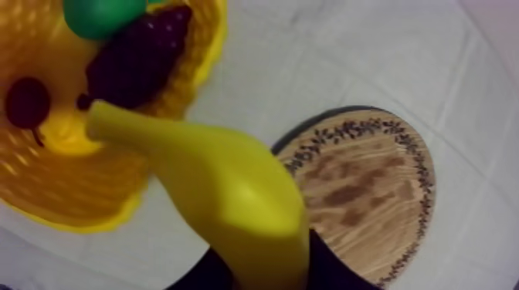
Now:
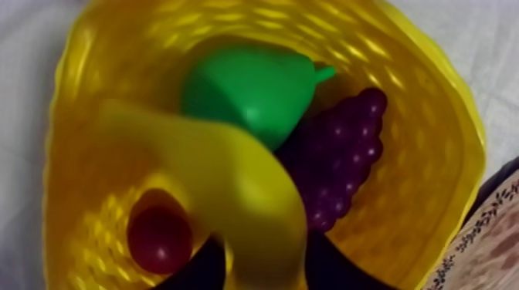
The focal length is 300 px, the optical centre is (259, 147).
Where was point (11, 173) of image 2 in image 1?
out of view
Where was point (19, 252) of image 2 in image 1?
out of view
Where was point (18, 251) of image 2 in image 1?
out of view
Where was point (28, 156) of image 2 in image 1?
out of view
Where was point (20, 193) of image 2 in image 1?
out of view
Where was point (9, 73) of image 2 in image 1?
out of view
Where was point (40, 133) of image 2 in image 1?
out of view
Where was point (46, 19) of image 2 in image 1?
out of view
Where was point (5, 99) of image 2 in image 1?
out of view
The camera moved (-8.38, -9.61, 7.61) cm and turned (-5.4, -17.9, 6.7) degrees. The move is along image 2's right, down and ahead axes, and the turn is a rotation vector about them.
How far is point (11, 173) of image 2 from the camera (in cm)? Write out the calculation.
In image 1: out of view, so can't triangulate
Depth by eye: about 22.3 cm
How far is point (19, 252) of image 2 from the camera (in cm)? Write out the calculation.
In image 1: out of view, so can't triangulate
Depth by eye: about 25.4 cm
